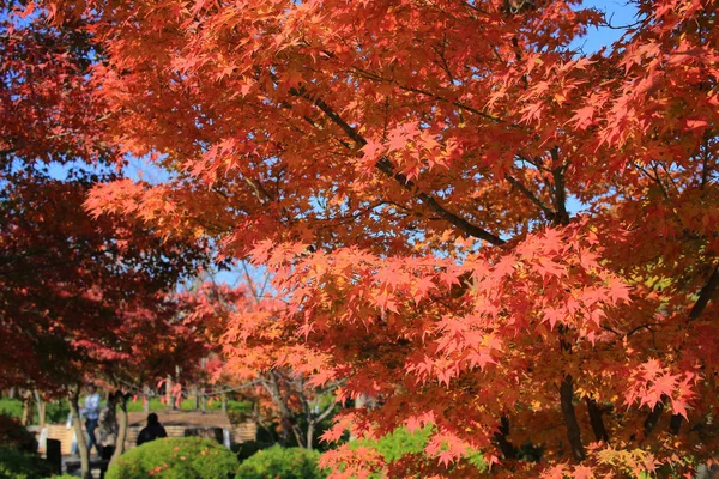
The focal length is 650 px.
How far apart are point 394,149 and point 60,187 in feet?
19.7

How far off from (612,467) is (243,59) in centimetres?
362

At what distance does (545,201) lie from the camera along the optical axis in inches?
302

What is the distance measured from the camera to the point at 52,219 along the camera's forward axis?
26.2 ft

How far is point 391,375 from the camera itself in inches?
172

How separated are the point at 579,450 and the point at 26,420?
91.9ft

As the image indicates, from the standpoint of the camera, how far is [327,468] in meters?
9.77

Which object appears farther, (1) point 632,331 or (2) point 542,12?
(2) point 542,12

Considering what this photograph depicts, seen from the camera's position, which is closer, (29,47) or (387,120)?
(387,120)

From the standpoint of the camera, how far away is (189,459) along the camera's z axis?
1028cm

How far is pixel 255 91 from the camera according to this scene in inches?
174

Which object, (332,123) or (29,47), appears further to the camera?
(29,47)

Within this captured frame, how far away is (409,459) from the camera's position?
566 centimetres

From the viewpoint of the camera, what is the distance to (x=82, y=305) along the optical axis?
9547mm

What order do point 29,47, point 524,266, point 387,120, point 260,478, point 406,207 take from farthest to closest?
point 260,478, point 29,47, point 406,207, point 387,120, point 524,266

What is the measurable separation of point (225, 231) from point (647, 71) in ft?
13.7

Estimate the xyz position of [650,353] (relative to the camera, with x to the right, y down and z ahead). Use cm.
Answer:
(195, 77, 434)

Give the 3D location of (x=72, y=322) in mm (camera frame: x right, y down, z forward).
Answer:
(-4202, 1219, 9469)

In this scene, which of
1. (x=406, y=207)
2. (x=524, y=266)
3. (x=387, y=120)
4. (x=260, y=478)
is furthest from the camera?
(x=260, y=478)

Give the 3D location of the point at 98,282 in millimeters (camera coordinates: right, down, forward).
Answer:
(-3876, 633, 9617)

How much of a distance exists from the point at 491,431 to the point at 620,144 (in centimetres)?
203

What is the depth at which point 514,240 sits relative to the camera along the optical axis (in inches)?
188

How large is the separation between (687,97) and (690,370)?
1631mm
